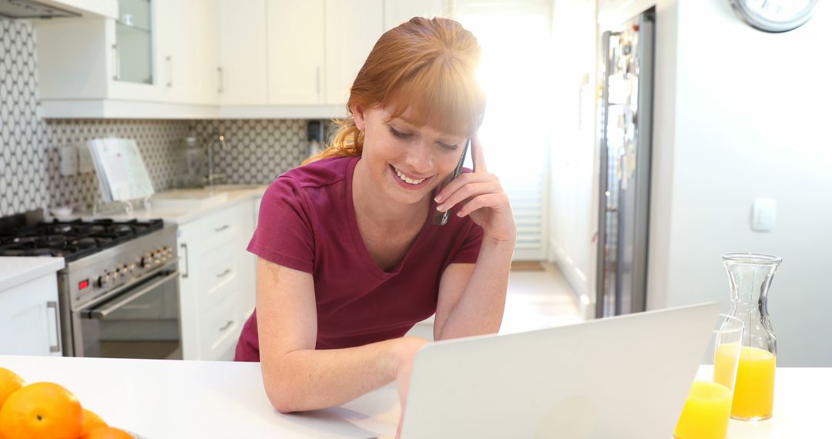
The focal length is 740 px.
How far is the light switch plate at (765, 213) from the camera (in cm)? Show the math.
Edge pixels: (763, 197), (763, 232)
Actual span ≈ 12.6 cm
Span in the image = 232 - 197 = 35 px
Depth = focal length × actual span / span in the image = 740 × 12.6 / 35 = 266.4 cm
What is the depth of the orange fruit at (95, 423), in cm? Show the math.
Edge pixels: (82, 408), (82, 435)
Actual span ≈ 2.9 cm
Span in the image = 435 - 408 = 27 px
Depth = focal length × actual span / span in the image = 740 × 2.9 / 27 = 79.5 cm
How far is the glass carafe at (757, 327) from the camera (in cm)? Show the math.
Edge pixels: (751, 253), (751, 420)
Actual span ≈ 23.4 cm
Span in the image = 420 - 253 = 167 px
Depth = focal length × actual span / span in the image = 740 × 23.4 / 167 = 103.7 cm
